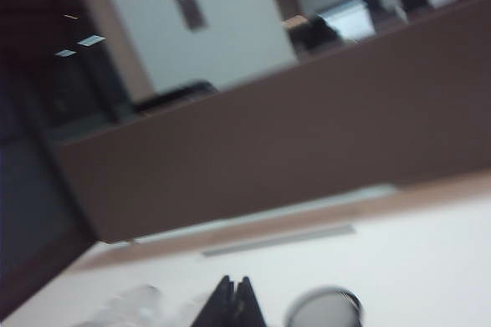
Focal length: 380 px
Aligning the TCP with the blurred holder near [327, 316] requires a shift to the right.
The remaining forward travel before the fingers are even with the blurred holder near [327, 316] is 8.7 in.
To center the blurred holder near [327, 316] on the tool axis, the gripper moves 2.8 in to the right and 13.1 in down.
